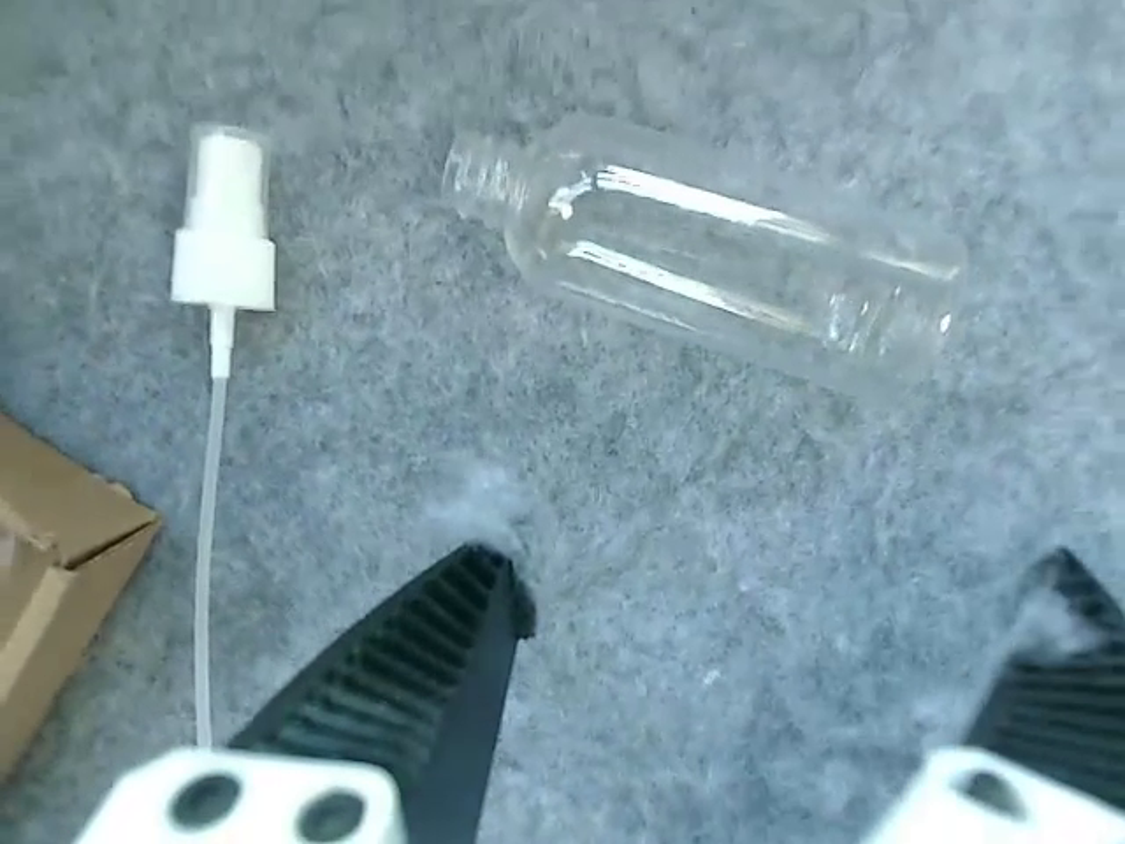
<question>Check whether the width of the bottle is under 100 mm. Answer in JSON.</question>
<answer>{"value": true}</answer>
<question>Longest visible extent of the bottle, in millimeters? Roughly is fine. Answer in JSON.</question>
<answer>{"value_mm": 131}</answer>
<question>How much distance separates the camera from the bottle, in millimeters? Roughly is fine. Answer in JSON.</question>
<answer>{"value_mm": 198}</answer>
